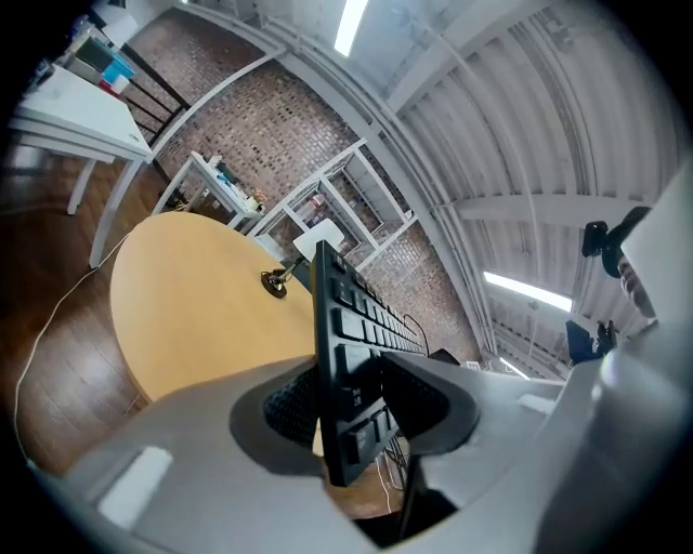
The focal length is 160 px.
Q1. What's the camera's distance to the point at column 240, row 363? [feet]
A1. 0.9 feet

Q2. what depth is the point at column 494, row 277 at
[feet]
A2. 7.1 feet

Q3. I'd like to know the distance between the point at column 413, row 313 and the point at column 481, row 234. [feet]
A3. 5.9 feet

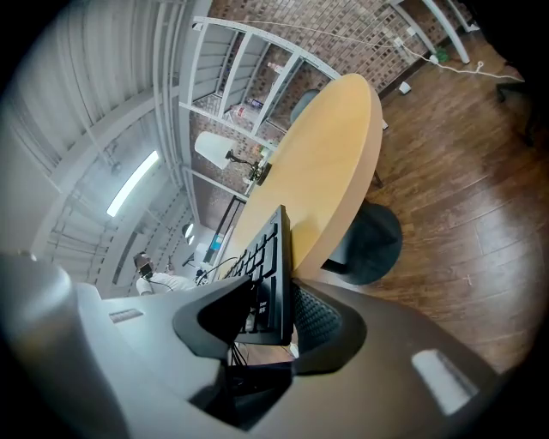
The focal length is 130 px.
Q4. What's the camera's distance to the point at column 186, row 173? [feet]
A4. 10.4 feet

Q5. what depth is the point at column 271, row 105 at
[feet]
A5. 4.2 feet

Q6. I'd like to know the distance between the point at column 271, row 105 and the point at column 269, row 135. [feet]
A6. 2.0 feet

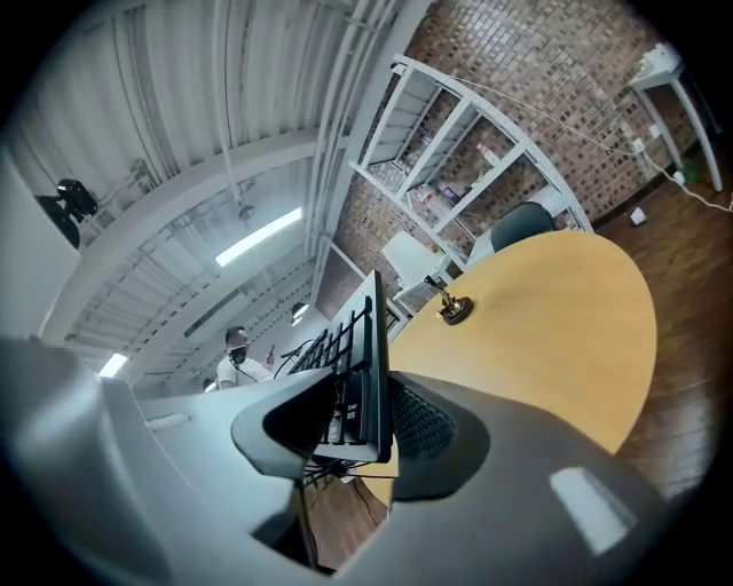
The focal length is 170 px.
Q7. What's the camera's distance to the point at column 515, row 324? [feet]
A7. 1.2 feet

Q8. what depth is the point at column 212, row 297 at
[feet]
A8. 7.8 feet

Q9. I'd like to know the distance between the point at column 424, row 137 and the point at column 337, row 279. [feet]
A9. 12.8 feet

